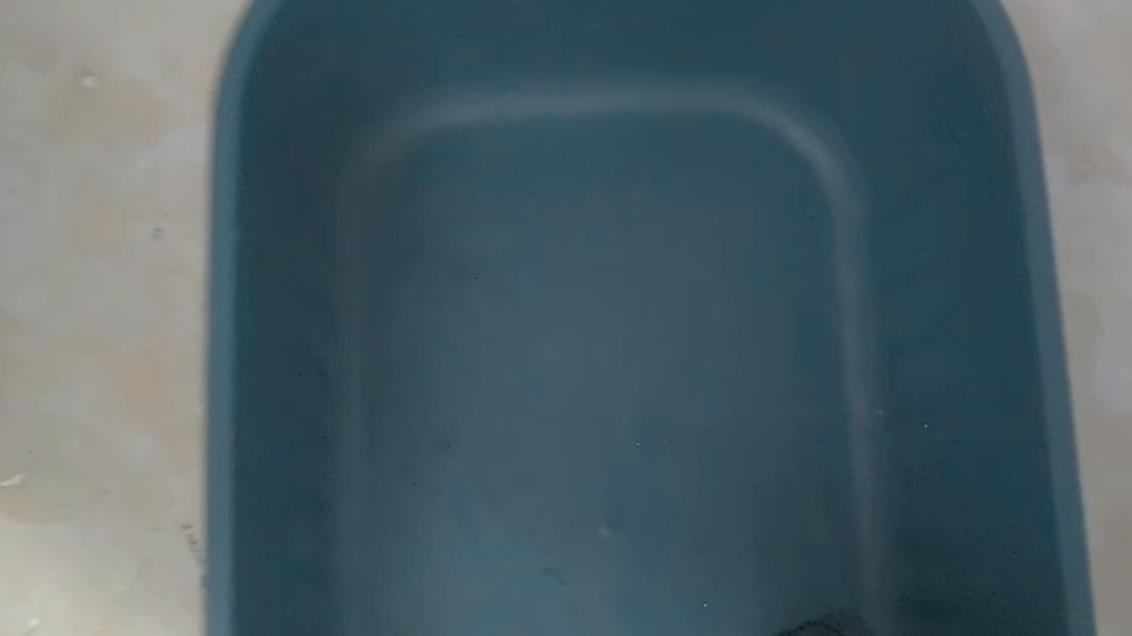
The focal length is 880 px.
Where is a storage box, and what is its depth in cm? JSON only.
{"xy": [265, 395], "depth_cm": 18.2}
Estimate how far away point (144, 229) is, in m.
0.24
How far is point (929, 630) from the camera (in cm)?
21.2
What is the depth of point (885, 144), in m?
0.22
